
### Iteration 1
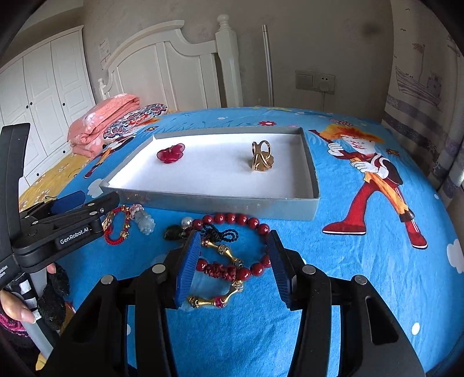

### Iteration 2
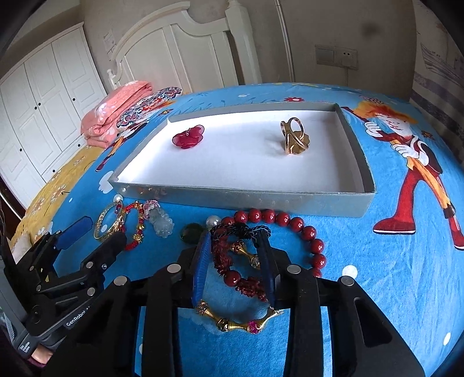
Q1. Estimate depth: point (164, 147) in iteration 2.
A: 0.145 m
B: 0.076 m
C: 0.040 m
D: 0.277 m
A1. D: 0.277 m


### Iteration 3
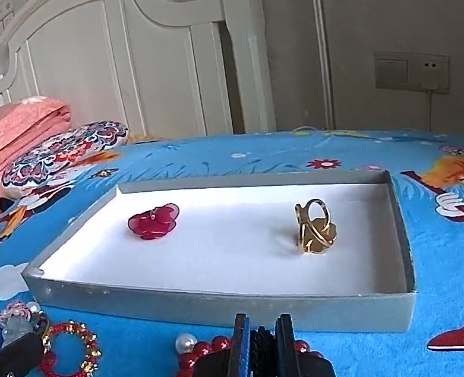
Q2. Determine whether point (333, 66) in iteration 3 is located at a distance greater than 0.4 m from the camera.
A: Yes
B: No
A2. A: Yes


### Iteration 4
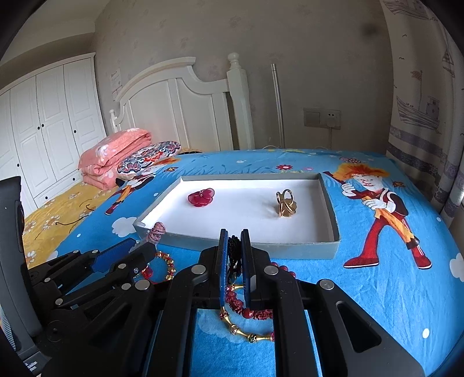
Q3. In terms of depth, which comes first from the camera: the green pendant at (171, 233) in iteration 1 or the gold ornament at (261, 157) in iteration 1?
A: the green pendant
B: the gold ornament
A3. A: the green pendant

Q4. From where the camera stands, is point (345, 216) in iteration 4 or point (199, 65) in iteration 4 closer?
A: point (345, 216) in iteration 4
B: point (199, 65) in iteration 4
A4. A: point (345, 216) in iteration 4


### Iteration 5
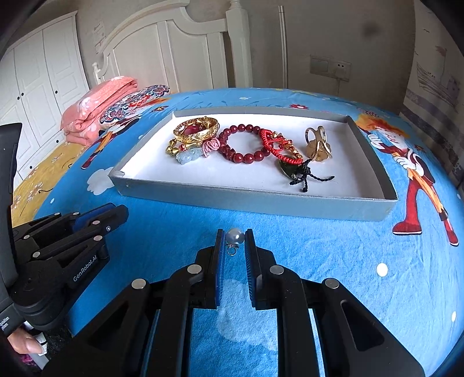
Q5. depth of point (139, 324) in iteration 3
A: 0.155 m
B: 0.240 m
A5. B: 0.240 m


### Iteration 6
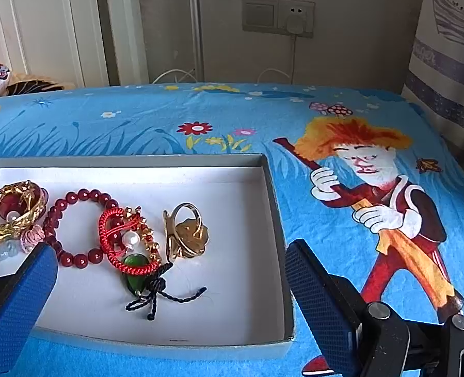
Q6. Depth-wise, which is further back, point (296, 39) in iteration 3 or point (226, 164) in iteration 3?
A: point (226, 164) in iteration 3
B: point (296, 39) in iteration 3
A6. B: point (296, 39) in iteration 3

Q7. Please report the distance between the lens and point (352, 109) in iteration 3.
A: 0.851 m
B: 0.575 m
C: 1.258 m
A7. A: 0.851 m

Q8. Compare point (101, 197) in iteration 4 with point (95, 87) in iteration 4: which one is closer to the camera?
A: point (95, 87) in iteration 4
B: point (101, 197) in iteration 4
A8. B: point (101, 197) in iteration 4

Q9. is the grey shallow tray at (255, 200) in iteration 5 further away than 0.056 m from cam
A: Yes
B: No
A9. A: Yes

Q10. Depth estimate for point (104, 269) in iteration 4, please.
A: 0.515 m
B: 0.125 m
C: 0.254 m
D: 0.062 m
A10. B: 0.125 m

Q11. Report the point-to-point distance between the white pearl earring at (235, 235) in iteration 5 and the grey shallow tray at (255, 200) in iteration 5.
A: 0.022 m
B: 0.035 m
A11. B: 0.035 m

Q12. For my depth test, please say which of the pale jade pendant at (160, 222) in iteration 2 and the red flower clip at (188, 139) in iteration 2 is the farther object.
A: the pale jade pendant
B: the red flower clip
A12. B: the red flower clip

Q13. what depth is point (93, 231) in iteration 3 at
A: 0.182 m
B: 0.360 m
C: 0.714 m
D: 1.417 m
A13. B: 0.360 m

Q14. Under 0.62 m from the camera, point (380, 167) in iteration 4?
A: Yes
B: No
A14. A: Yes

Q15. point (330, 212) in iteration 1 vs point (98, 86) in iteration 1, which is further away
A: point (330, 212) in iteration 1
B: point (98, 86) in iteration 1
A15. B: point (98, 86) in iteration 1

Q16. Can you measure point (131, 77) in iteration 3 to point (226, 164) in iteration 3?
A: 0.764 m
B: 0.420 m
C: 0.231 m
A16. A: 0.764 m

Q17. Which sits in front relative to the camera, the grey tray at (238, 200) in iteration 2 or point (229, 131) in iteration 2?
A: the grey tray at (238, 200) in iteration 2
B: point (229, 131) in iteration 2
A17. A: the grey tray at (238, 200) in iteration 2

